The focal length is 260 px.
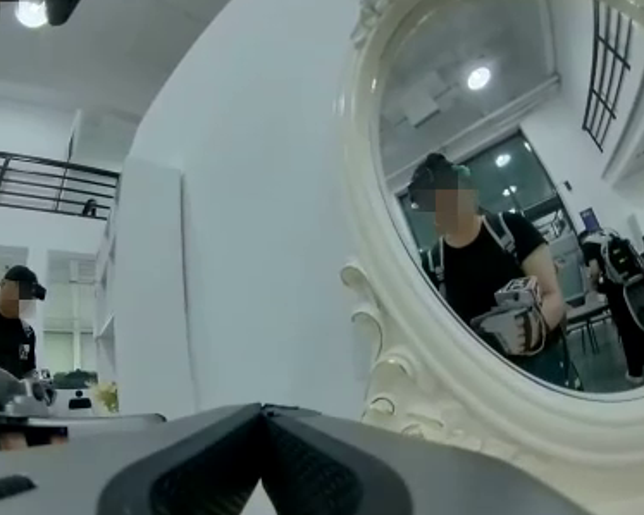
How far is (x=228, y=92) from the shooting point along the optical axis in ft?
2.709

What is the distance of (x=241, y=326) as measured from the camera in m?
0.601

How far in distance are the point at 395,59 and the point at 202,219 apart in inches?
28.32

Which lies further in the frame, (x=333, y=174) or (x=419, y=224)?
(x=333, y=174)

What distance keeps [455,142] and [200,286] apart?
0.758 metres

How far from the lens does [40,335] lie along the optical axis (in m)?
1.504

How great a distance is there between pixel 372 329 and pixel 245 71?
90.2cm

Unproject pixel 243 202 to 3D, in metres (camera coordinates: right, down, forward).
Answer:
(-0.204, -0.150, 0.662)

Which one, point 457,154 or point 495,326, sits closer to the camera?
point 495,326

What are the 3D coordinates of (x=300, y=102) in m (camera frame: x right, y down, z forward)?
(-0.037, -0.359, 0.560)

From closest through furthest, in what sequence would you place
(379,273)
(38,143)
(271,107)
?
(379,273)
(271,107)
(38,143)

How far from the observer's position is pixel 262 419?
91 millimetres

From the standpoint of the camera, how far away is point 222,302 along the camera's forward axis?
26.29 inches

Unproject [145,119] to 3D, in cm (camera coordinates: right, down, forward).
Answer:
(-174.7, -149.0, 213.0)

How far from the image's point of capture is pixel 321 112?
51.3 centimetres

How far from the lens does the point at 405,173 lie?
37.1 centimetres

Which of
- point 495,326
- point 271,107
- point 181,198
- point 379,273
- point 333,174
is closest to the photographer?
point 495,326

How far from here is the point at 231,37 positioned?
907 mm

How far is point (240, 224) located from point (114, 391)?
0.768 meters

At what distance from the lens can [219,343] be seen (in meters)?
0.656

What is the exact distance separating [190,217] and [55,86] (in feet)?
14.816

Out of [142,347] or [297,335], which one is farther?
[142,347]

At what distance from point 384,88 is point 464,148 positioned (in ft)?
0.529
